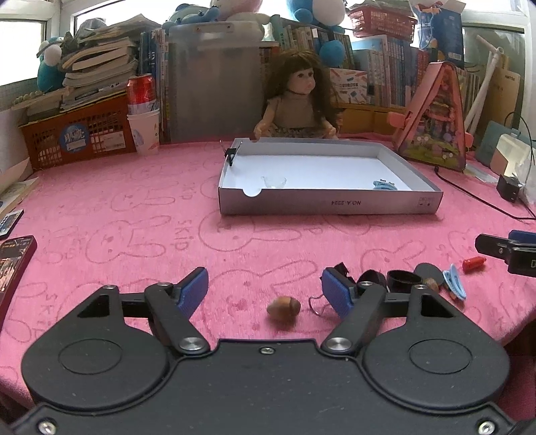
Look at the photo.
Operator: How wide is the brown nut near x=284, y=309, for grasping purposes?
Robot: 2.4 centimeters
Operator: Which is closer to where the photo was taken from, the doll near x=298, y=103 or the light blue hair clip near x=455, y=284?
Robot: the light blue hair clip
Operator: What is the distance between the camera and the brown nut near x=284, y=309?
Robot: 16.4 centimeters
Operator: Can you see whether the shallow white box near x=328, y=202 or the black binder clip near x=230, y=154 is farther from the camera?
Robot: the black binder clip
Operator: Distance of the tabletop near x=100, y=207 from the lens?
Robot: 30.7 centimeters
